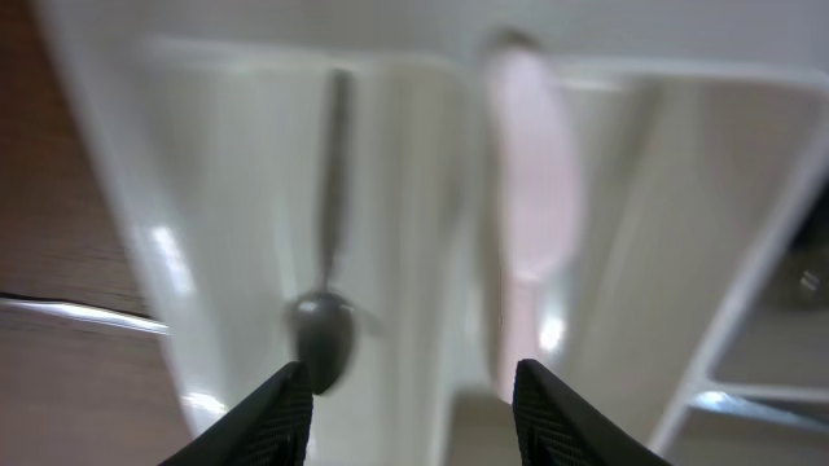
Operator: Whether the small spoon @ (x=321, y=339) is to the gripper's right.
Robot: no
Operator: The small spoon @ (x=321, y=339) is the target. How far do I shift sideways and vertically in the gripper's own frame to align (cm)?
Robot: 4.2 centimetres to the left, 5.3 centimetres down
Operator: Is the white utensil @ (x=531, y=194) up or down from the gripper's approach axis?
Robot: up
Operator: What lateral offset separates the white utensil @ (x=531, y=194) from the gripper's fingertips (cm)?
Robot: 3.3 centimetres to the right
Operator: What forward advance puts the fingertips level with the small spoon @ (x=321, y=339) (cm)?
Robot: 7.7 centimetres
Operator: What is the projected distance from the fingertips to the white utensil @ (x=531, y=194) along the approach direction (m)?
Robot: 0.042 metres
